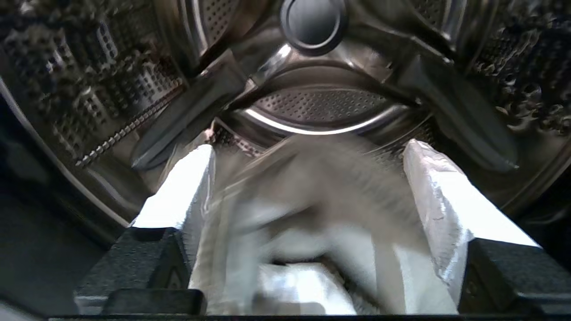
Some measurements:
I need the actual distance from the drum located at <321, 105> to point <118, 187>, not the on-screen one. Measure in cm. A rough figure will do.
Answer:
About 41 cm, straight-line.
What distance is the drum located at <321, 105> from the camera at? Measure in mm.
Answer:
The camera is 598 mm from the drum located at <321, 105>.
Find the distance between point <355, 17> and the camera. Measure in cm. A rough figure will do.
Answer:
Approximately 53 cm.
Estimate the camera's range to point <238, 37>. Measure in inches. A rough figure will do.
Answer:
22 in from the camera.
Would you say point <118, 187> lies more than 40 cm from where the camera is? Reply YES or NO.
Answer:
NO
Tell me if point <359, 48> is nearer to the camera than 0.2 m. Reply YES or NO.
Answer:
NO
